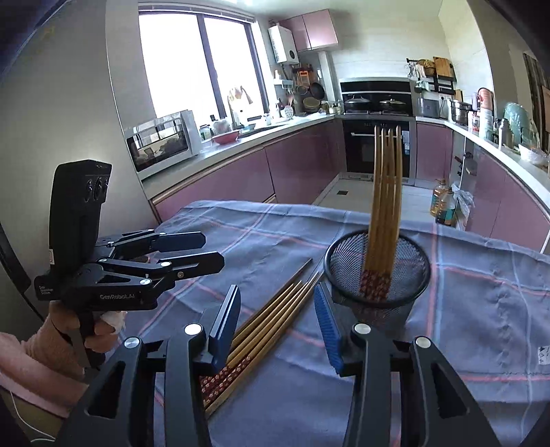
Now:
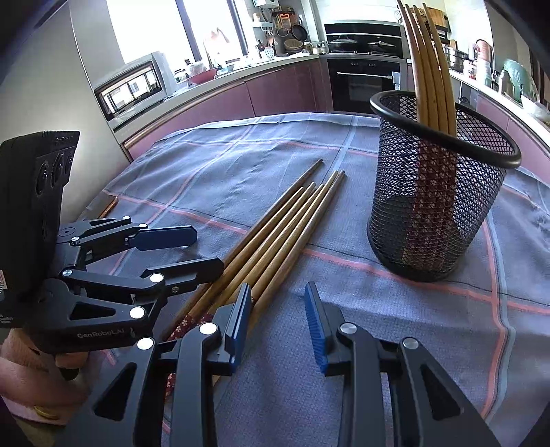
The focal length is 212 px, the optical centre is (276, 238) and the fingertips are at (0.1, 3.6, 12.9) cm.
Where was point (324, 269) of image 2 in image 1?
[296, 343]
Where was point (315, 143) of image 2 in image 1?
[310, 240]
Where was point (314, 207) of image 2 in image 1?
[298, 299]
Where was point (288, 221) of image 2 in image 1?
[280, 309]
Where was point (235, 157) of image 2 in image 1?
[248, 248]
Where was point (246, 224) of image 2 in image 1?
[252, 308]
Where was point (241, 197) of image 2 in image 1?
[250, 285]
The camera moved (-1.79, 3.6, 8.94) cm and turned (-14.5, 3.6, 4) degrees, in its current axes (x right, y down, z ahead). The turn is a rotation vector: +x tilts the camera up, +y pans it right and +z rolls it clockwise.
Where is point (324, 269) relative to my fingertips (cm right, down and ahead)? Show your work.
In image 1: (296, 343)
Lens distortion: too large to triangulate
Estimated depth: about 13.6 cm
Right of the camera: about 3.2 cm
Down from the camera: about 2.1 cm
Offset = (right, down, depth) - fingertips = (3.2, 2.1, 13.6) - (0.1, 3.6, 12.9) = (3.1, -1.5, 0.7) cm
Would closing now pinch that exact spot? maybe
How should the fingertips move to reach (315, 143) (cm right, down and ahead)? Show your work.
In image 1: (310, 240)
Lens distortion: too large to triangulate
Estimated depth: about 24.7 cm
Right of the camera: about 4.9 cm
Down from the camera: about -12.0 cm
Offset = (right, down, depth) - fingertips = (4.9, -12.0, 24.7) - (0.1, 3.6, 12.9) = (4.8, -15.6, 11.8) cm
Would closing now pinch that exact spot? no
